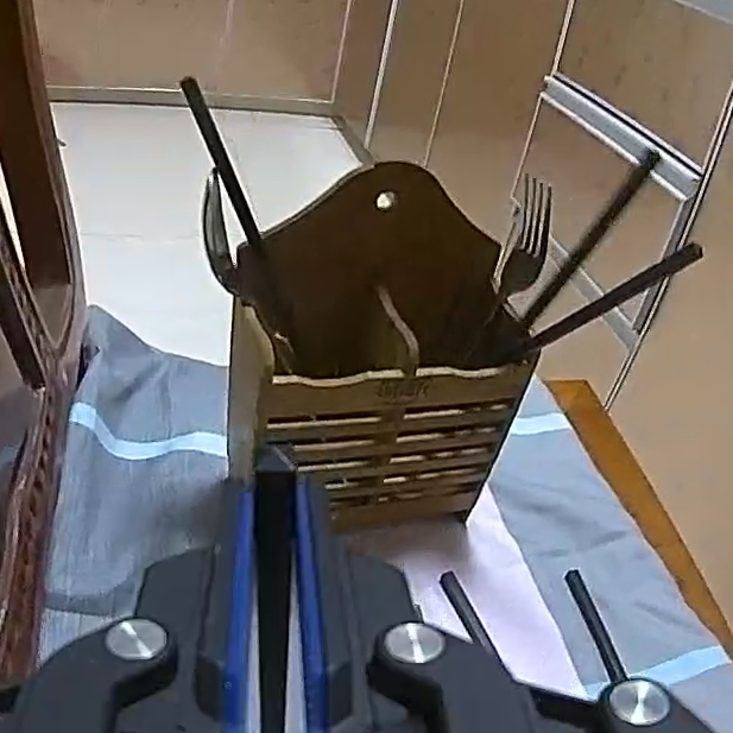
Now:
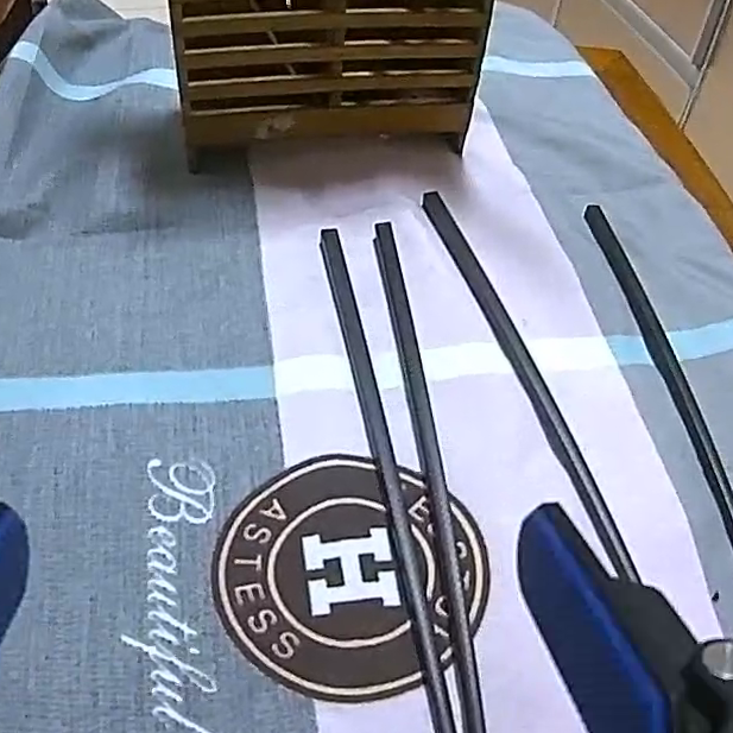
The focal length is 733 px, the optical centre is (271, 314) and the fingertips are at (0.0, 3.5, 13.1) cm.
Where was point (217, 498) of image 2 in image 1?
out of view
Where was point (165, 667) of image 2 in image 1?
out of view
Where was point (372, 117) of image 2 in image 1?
[401, 507]
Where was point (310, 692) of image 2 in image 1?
out of view
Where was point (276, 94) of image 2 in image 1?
[327, 497]
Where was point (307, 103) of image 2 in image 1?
[351, 503]
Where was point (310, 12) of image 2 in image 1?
[367, 442]
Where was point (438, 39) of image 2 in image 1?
[463, 451]
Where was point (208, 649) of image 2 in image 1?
out of view
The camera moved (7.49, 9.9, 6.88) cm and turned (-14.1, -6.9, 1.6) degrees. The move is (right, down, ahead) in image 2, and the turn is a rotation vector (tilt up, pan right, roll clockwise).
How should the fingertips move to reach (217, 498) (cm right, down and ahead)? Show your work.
Match in image 1: out of view, so can't triangulate
Depth by eye ≈ 22.7 cm
Right of the camera = (x − centre x) × depth ÷ focal length = (217 − 271) × 22.7 ÷ 733 = -1.7 cm
Down from the camera = (y − centre y) × depth ÷ focal length = (498 − 314) × 22.7 ÷ 733 = 5.7 cm
Offset = (right, down, depth) − fingertips = (-1.7, 5.7, 22.7) − (0.0, 3.5, 13.1) = (-1.7, 2.2, 9.6) cm
Would closing now pinch that exact spot? no
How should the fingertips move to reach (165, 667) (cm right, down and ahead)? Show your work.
Match in image 1: out of view, so can't triangulate
Depth by eye ≈ 18.7 cm
Right of the camera ≈ -3.0 cm
Down from the camera ≈ 9.9 cm
Offset = (right, down, depth) − fingertips = (-3.0, 9.9, 18.7) − (0.0, 3.5, 13.1) = (-3.0, 6.4, 5.6) cm
Would closing now pinch that exact spot? no
